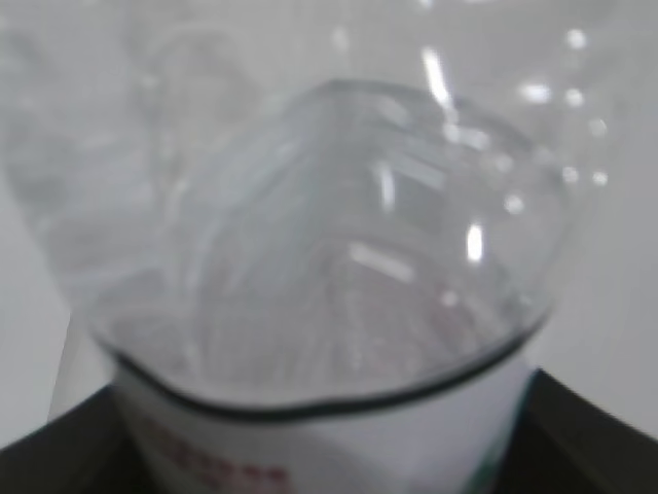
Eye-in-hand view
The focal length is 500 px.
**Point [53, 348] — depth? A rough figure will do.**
around 43 cm

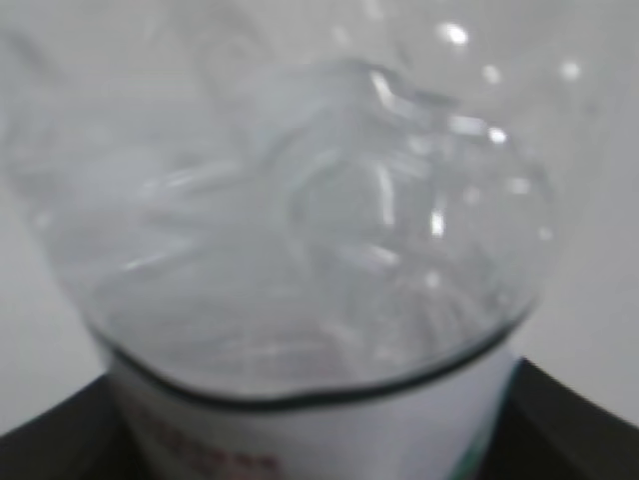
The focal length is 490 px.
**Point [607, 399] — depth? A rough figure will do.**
around 33 cm

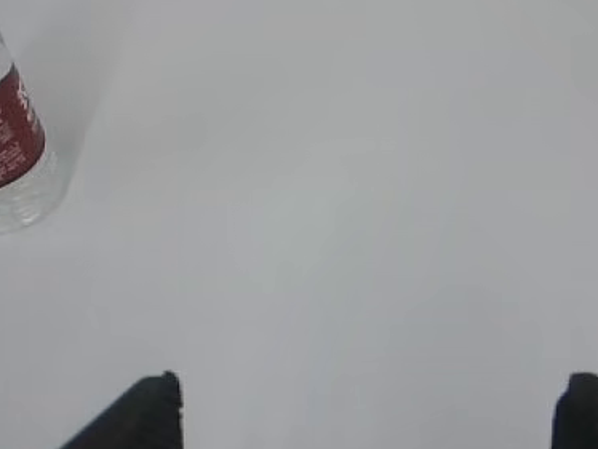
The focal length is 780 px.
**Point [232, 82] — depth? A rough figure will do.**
around 50 cm

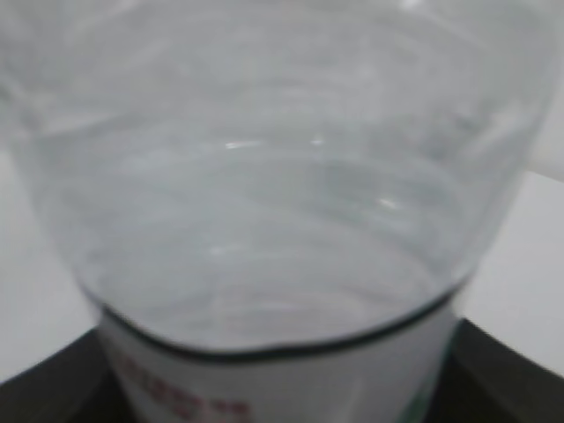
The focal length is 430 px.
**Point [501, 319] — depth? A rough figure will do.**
around 27 cm

